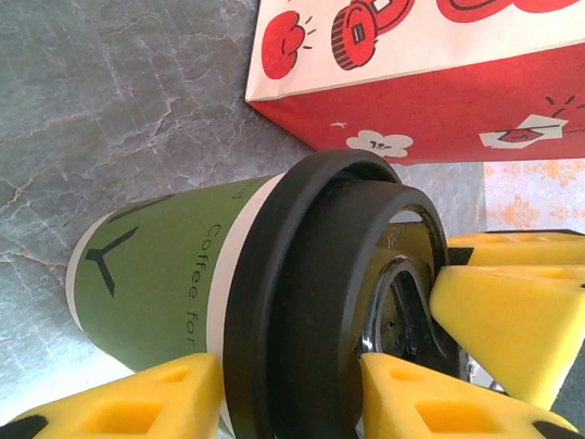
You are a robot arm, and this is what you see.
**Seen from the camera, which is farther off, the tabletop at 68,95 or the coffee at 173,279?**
tabletop

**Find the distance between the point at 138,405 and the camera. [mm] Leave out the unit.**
71

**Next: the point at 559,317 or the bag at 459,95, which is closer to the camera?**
point at 559,317

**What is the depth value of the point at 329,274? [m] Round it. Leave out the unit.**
0.08

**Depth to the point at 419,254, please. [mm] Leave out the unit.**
125

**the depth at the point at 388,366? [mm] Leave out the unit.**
83

